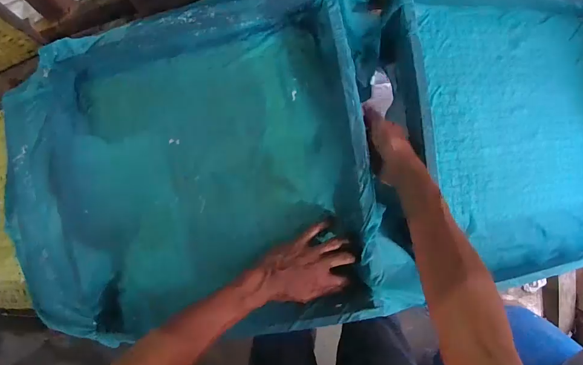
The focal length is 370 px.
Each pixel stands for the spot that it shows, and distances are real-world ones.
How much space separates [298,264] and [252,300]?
0.089 metres

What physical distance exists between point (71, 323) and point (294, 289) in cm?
41.2

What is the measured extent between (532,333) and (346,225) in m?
0.883

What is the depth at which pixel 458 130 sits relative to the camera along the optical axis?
57.8cm

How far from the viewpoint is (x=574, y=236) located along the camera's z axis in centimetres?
57.6

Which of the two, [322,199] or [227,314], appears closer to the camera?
[227,314]

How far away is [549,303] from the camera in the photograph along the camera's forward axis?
1191 mm

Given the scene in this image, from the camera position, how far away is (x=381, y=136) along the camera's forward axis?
51.7 cm

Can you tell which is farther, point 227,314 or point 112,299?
point 112,299

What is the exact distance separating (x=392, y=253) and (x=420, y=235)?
4.20 inches

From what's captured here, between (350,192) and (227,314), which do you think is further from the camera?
(350,192)

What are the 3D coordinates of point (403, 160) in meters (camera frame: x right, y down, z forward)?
(0.151, -0.029, 0.482)

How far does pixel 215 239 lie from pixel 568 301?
1.431 meters

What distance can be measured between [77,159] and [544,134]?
2.784 ft

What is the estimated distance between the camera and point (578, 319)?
1204mm

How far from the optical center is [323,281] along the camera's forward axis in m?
0.557

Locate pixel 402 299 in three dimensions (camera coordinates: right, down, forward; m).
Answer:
(0.173, 0.182, 0.539)

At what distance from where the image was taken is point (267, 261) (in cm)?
54.8

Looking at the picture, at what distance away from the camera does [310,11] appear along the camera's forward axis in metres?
0.567

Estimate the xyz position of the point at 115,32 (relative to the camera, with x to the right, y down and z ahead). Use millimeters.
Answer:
(-281, -238, 507)

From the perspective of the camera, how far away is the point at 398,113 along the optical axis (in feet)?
2.016
